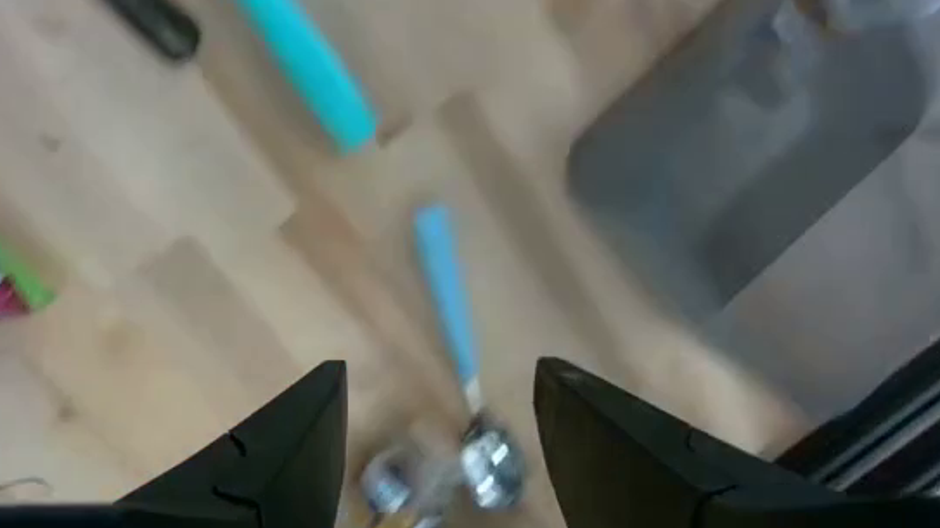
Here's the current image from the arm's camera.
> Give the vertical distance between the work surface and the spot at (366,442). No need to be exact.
roughly 0 cm
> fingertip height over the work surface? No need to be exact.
roughly 15 cm
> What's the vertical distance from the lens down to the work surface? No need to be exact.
roughly 25 cm
